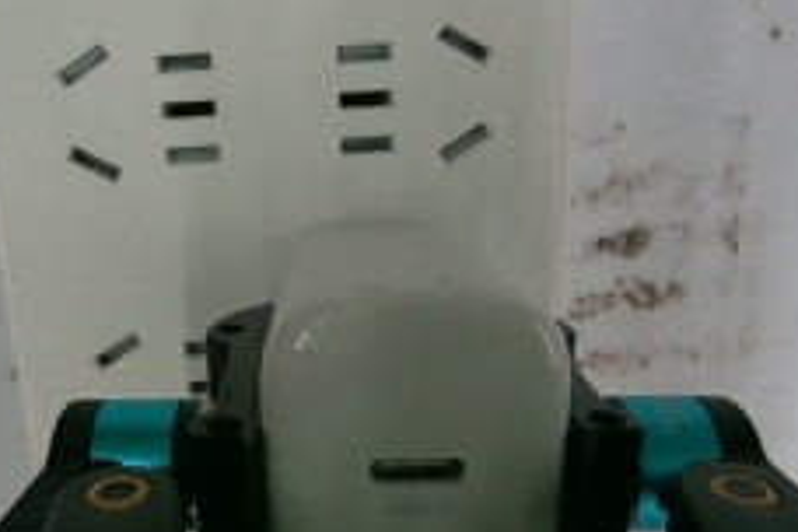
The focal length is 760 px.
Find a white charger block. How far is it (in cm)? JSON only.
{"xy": [414, 362], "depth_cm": 7.4}
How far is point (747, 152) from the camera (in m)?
0.141
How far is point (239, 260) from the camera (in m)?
0.115
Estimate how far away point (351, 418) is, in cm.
7.6
